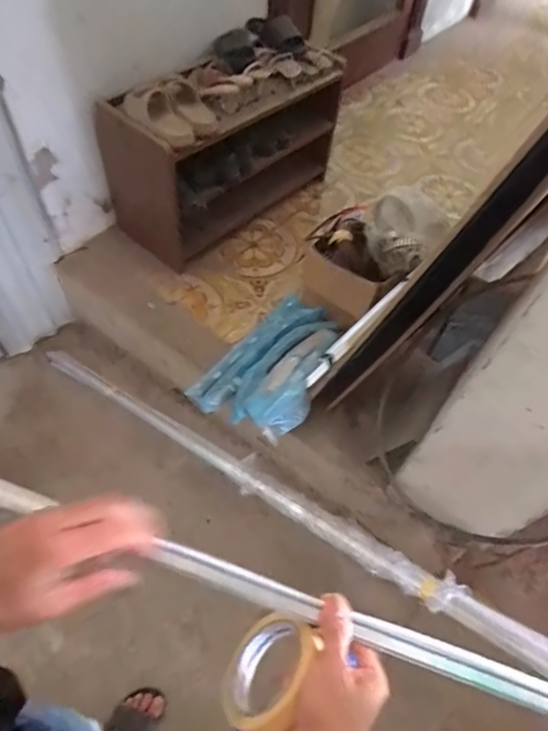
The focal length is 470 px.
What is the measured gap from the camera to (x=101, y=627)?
1.192 metres

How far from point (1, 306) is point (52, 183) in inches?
16.99

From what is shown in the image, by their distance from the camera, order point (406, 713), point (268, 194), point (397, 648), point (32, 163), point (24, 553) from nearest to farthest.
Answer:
point (24, 553), point (397, 648), point (406, 713), point (32, 163), point (268, 194)

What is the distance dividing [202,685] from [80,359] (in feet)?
3.638

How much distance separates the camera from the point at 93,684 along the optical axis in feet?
3.772

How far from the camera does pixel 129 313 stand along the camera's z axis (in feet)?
5.220

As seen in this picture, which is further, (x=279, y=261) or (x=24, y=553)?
(x=279, y=261)

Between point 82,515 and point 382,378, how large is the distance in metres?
0.937

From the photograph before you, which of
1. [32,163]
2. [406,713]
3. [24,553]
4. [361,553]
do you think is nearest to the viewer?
[24,553]

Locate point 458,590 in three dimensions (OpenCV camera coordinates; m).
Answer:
(0.391, 0.478, 0.988)

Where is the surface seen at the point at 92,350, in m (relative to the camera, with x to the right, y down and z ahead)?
(-0.649, -0.055, 1.667)

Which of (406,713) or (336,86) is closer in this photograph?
(406,713)

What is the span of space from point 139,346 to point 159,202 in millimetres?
487

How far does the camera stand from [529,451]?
0.767 m

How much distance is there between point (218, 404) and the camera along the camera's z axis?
1.288 metres

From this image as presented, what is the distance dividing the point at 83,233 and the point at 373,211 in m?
0.964

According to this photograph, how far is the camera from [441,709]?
1.173m

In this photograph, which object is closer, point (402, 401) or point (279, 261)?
point (402, 401)

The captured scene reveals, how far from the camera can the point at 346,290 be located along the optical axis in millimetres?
1400

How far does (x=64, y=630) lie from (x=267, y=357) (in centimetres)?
87.7

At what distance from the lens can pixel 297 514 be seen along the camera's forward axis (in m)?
1.161

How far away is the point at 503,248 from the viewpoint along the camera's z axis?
1310 mm

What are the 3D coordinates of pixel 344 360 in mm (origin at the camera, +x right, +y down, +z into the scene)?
(154, -11, 1021)
